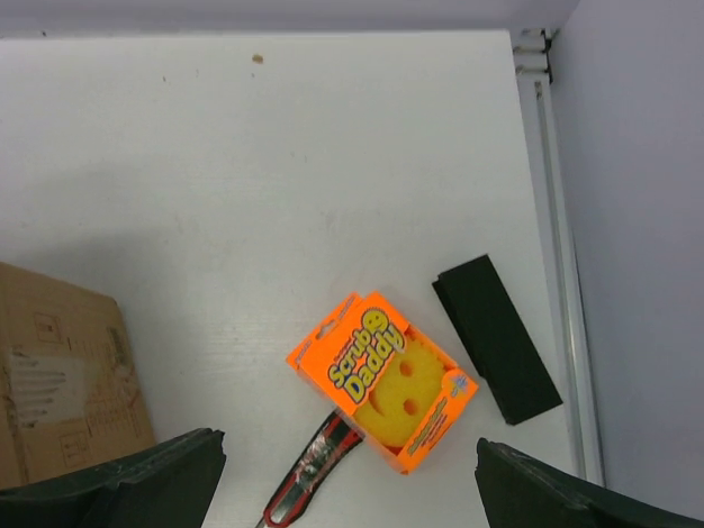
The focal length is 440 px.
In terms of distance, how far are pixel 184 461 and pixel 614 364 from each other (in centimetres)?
48.1

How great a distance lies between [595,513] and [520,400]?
348 mm

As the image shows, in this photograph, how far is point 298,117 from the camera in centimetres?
47.2

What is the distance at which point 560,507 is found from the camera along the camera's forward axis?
0.08m

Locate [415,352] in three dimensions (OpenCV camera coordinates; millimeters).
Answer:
(52, 73, 366)

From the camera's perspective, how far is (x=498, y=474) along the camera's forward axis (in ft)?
0.35

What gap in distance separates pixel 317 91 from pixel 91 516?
1.526 ft

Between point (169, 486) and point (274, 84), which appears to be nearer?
point (169, 486)

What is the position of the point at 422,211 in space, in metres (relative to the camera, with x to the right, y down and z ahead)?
(0.073, -0.055, 0.462)

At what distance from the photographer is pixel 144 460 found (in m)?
0.09

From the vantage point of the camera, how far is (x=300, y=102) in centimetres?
47.4

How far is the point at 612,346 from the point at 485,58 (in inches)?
13.24

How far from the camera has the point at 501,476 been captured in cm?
10.5

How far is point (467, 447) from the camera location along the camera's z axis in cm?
43.0

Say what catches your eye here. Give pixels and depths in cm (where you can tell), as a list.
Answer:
- white label (50, 385)
- black rectangular block (496, 338): 40.3 cm
- orange Scrub Daddy packet (381, 380): 36.0 cm

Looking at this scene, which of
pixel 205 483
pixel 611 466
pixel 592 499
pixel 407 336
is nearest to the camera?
pixel 592 499

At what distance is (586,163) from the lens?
48.4 cm
